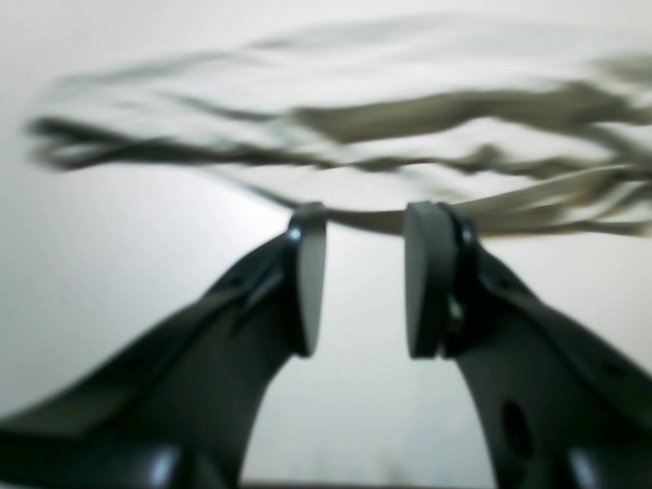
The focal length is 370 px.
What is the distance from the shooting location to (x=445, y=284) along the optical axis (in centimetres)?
8.5

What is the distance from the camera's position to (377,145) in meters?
0.246

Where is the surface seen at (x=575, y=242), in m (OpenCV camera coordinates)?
(0.171, -0.002, 0.233)

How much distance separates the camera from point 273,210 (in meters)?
0.221

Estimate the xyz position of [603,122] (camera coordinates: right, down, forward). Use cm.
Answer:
(21.6, -9.5, 26.3)

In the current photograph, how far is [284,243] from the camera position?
3.82 inches

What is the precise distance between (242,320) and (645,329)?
0.258 metres

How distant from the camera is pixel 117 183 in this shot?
8.81 inches

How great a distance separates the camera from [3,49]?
26.2cm

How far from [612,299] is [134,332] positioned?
276 millimetres

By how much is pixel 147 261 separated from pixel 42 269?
4.8cm

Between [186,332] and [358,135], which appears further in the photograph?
[358,135]

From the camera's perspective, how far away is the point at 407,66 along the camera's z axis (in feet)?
0.903

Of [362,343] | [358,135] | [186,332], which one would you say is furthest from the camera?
[358,135]

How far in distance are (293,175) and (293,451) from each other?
15.1cm

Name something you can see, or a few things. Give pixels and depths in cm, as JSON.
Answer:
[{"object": "t-shirt", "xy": [403, 123], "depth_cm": 25.7}]

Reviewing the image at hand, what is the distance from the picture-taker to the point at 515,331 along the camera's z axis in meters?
0.070

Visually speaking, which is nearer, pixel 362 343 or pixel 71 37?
pixel 362 343
